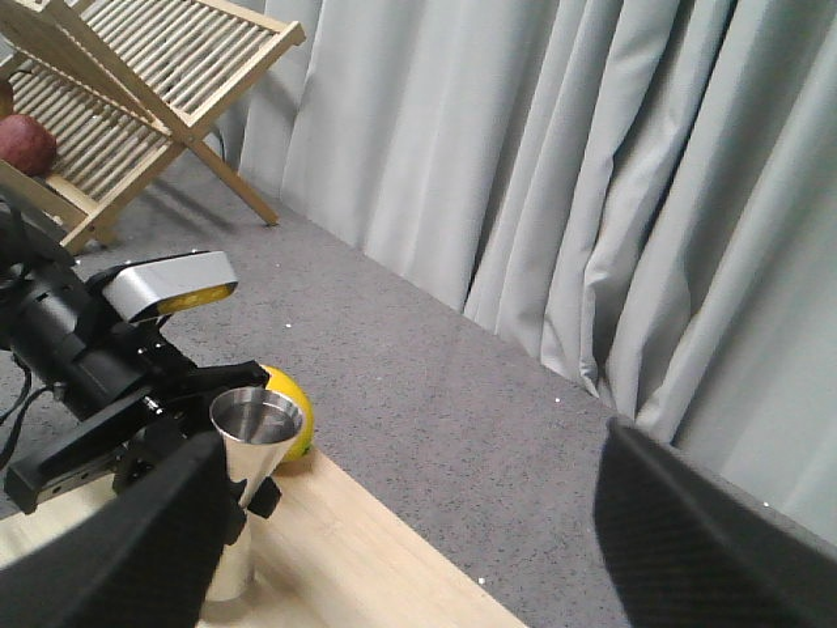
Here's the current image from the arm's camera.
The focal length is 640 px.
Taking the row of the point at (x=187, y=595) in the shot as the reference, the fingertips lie above it.
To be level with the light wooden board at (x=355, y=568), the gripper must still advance 236 millimetres.
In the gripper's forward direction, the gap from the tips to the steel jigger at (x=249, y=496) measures 183 millimetres.
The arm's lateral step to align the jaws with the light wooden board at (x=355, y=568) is 42 millimetres to the left.
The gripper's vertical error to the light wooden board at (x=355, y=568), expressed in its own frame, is 242 millimetres down.
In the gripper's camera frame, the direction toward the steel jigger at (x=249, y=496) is down.
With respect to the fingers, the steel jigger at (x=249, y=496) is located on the left.
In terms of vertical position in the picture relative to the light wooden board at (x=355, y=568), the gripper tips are further up.
